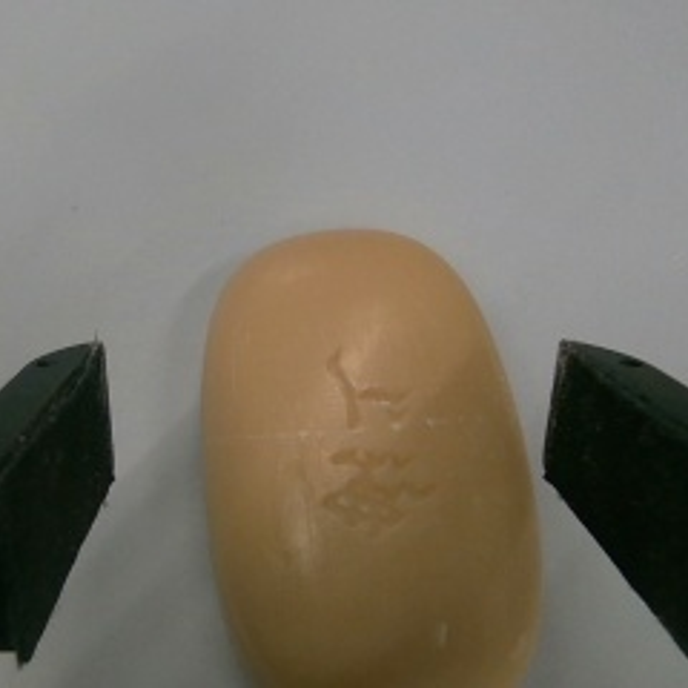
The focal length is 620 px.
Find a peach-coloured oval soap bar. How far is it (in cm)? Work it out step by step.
Position in the image: (376, 523)
Endpoints: (207, 458), (526, 458)
Span in pixels = 526 - 207 = 319 px
True span ≈ 5.5 cm
Distance from the camera = focal length × true span / span in pixels = 620 × 5.5 / 319 = 10.7 cm
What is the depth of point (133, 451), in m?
0.131
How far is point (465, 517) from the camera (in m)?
0.101
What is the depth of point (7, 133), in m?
0.160
